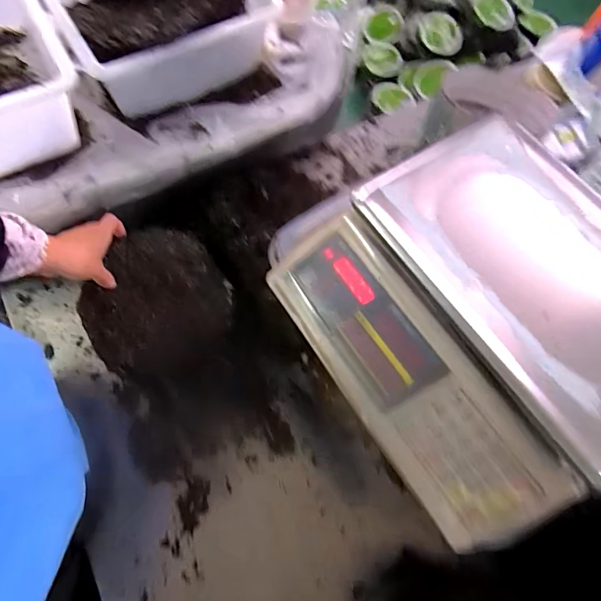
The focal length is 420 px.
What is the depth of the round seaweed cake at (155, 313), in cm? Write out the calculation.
Edges: (76, 305), (234, 306)
Physical size: about 22.3 cm
Size in pixels = sqrt((234 - 76)^2 + (306 - 305)^2) = 158 px
Depth = focal length * physical size / size in pixels = 420 * 22.3 / 158 = 59.3 cm
